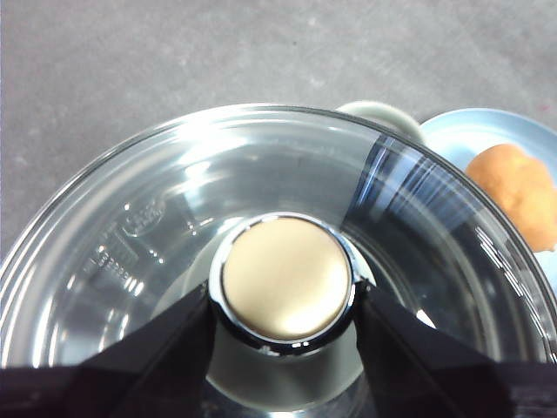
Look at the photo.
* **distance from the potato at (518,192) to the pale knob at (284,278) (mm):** 269
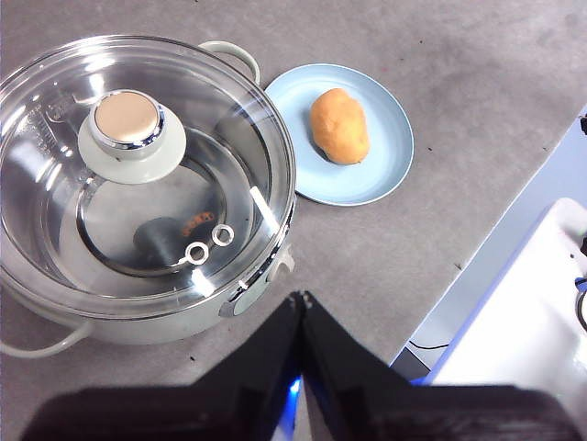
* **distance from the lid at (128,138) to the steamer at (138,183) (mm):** 33
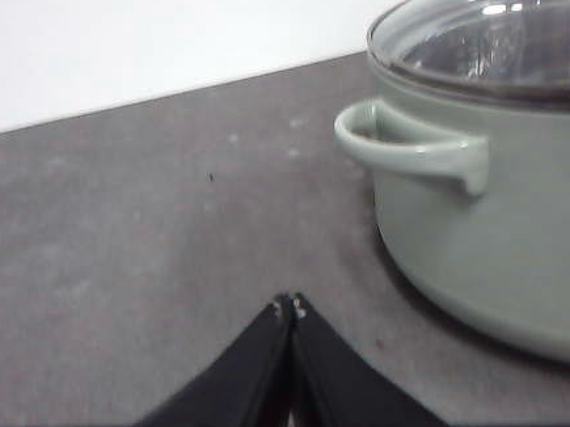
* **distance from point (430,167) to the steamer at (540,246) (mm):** 54
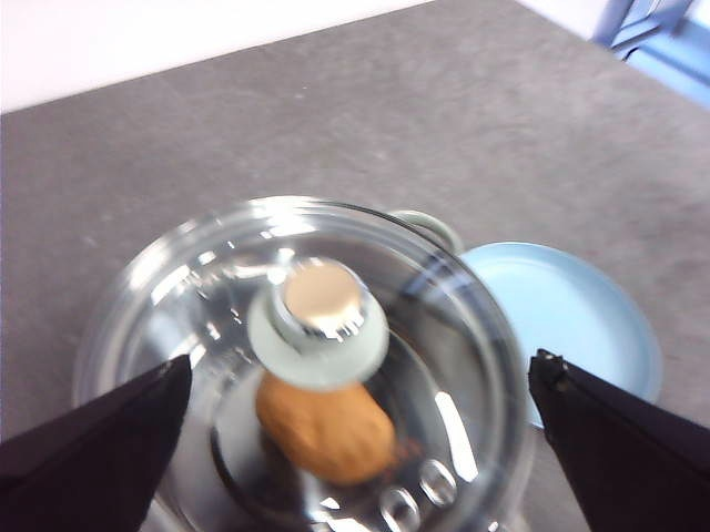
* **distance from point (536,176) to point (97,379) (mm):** 541
